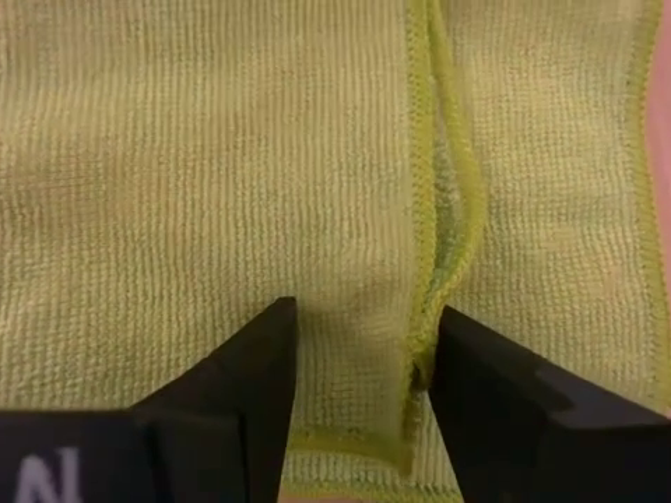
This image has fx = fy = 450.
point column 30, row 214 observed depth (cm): 11.0
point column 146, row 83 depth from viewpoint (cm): 12.2
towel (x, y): column 171, row 183
